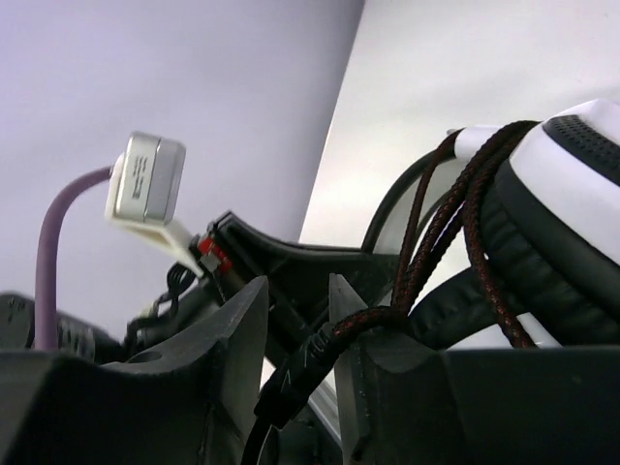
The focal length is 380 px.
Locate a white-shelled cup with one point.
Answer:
(571, 194)

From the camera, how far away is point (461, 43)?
0.414 meters

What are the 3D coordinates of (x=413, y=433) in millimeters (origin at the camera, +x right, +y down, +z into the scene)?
(12, 23, 44)

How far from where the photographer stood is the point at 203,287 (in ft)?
0.651

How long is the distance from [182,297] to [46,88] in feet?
1.706

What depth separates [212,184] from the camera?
26.25 inches

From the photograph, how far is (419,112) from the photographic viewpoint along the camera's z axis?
0.454m

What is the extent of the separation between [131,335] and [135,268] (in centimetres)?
47.1

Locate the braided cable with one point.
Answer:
(435,262)

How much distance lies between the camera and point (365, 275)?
0.779 ft

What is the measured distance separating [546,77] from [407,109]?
0.180m

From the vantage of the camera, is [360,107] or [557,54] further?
[360,107]

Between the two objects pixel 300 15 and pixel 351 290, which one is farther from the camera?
pixel 300 15

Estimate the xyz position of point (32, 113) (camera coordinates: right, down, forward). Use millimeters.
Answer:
(-405, -176, 548)

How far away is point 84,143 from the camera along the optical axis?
1.904 ft

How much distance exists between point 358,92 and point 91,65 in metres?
0.406

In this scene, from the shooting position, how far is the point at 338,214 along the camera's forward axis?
577 millimetres

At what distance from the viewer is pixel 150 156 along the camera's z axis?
0.589ft

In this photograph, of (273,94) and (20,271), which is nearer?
(20,271)
